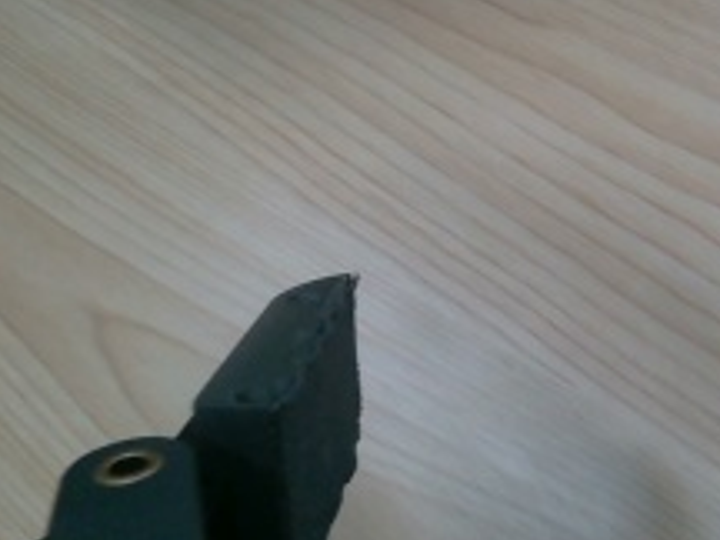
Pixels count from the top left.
Question: Any idea how far the spot at (385, 431) is from the spot at (471, 18)? Report lengths in cm. Leave out the unit.
Answer: 11.8

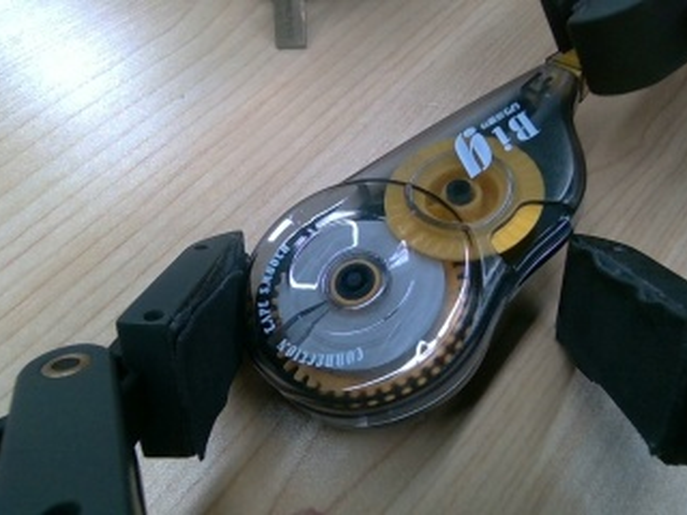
Question: Any idea how far the spot at (24, 340) is from the spot at (458, 352)? Report lengths in cm. Leave out the unit.
Answer: 9.5

